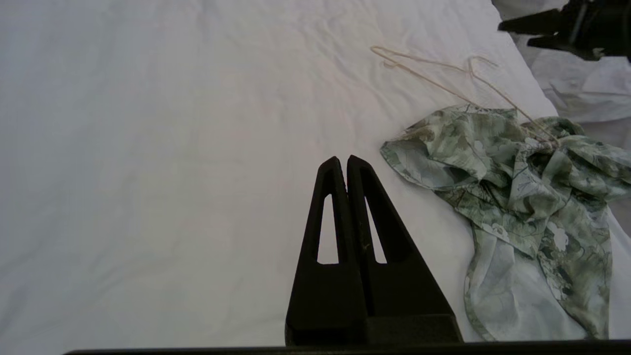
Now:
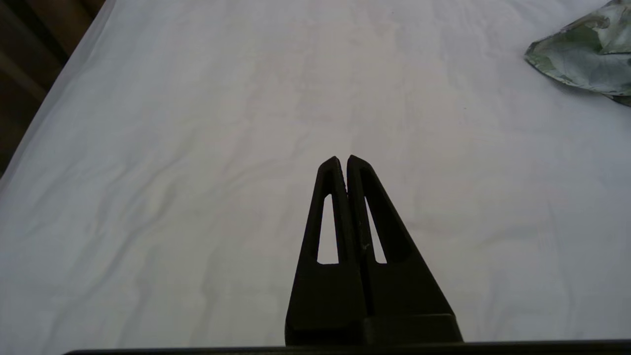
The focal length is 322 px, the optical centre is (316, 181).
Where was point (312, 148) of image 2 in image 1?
[196, 239]
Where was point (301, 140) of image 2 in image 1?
[185, 229]
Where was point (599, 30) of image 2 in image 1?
[427, 143]
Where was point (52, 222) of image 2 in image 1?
out of view
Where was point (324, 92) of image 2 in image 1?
[209, 175]
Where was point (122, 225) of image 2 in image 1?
out of view
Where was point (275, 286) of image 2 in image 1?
out of view
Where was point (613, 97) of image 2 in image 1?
[435, 191]
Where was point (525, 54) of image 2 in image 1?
[380, 149]
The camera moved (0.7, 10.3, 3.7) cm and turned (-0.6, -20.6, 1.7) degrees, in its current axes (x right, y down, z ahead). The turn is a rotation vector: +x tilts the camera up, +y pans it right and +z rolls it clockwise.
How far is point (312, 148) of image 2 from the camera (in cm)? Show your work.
In image 1: (196, 239)
Lens distortion: small
Corrected for the turn = (196, 239) rotated by (0.6, 20.6, -1.7) degrees = (319, 234)
Disparity in y = 234 - 148 = 86 px
Pixels from centre = 234 - 181 = 53 px
Depth = (focal length * move down - pixels from centre * move ahead) / disparity = (322 * 10.3 - 53 * 3.7) / 86 = (3316.6 - 196.1) / 86 = 3120.5 / 86 = 36.3 cm
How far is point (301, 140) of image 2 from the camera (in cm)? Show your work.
In image 1: (185, 229)
Lens distortion: small
Corrected for the turn = (185, 229) rotated by (0.6, 20.6, -1.7) degrees = (309, 224)
Disparity in y = 224 - 140 = 84 px
Pixels from centre = 224 - 181 = 43 px
Depth = (focal length * move down - pixels from centre * move ahead) / disparity = (322 * 10.3 - 43 * 3.7) / 84 = (3316.6 - 159.1) / 84 = 3157.5 / 84 = 37.6 cm
